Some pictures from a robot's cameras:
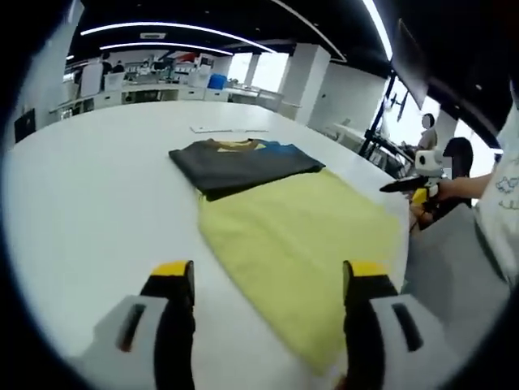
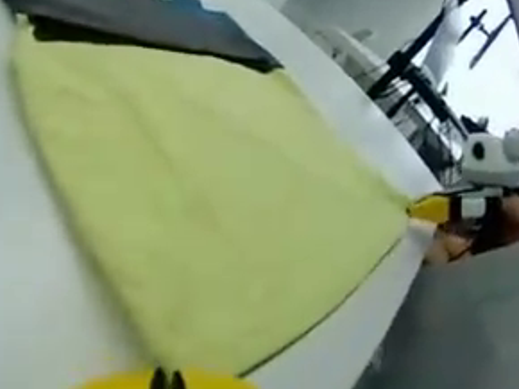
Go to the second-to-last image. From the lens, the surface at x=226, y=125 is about 55.2 cm away.
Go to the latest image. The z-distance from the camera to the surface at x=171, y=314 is 14.2 cm.
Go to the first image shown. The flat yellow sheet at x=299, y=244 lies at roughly 20.4 cm from the camera.
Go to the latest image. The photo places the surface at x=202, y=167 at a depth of 22.0 cm.
